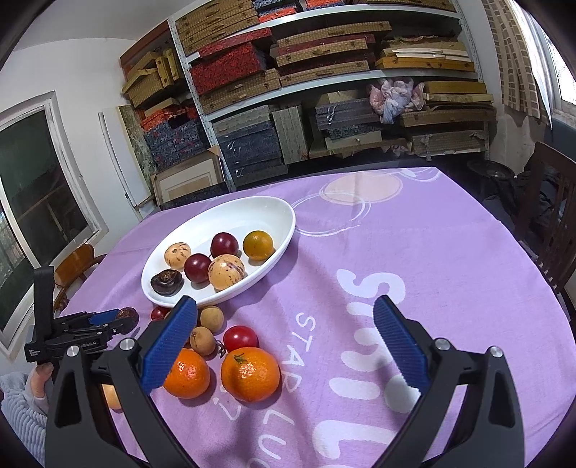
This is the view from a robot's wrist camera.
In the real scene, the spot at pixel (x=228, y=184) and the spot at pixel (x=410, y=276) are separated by one hundred forty-six centimetres, point to point.
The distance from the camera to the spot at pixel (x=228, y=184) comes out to one hundred fifty centimetres.
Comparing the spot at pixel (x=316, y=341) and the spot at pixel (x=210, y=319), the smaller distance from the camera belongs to the spot at pixel (x=316, y=341).
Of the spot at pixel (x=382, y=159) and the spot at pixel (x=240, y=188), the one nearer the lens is the spot at pixel (x=382, y=159).
